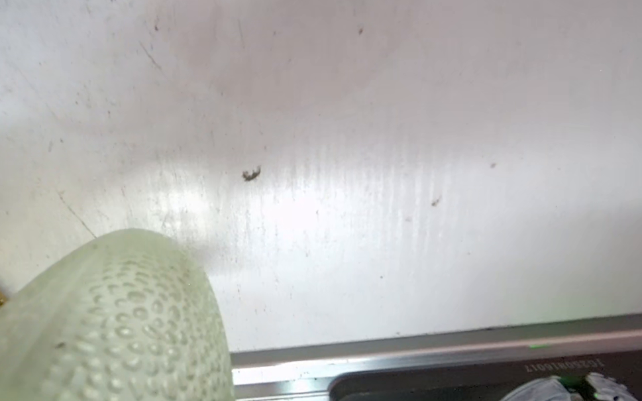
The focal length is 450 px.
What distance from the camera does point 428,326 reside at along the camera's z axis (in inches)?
8.15

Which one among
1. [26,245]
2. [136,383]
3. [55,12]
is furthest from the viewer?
[26,245]

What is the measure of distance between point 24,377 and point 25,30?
122 millimetres

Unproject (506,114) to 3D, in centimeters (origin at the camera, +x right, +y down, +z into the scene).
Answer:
(6.2, -2.7, 17.8)

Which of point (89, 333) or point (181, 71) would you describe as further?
point (181, 71)

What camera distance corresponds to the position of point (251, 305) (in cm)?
18.6

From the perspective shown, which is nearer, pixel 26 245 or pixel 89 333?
pixel 89 333

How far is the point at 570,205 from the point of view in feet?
0.639

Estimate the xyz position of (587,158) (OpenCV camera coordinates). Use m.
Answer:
(0.093, -0.013, 0.189)

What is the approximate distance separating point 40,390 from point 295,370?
0.148 metres

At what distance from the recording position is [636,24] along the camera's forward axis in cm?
17.5

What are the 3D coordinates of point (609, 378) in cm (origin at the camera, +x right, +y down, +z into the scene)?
(11.8, 7.2, 21.3)

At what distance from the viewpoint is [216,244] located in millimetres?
174

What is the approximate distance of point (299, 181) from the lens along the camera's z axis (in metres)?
0.172

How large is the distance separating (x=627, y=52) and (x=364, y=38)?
8.7 centimetres

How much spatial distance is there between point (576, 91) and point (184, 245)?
5.86 inches

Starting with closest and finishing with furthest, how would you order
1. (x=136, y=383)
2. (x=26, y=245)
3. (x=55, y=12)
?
1. (x=136, y=383)
2. (x=55, y=12)
3. (x=26, y=245)

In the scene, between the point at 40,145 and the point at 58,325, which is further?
the point at 40,145

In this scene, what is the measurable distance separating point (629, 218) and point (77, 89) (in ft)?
0.696

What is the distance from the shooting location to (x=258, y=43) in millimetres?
153

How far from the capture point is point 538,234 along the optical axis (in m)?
0.196

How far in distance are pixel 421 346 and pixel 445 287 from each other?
0.030 m

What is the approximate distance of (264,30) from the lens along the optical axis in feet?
0.501
